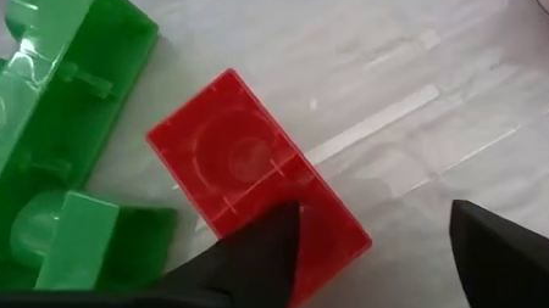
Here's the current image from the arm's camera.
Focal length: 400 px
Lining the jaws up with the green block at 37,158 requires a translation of 10.3 centimeters left and 0.9 centimeters up.
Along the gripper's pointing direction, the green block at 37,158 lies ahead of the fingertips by 2.1 centimeters.
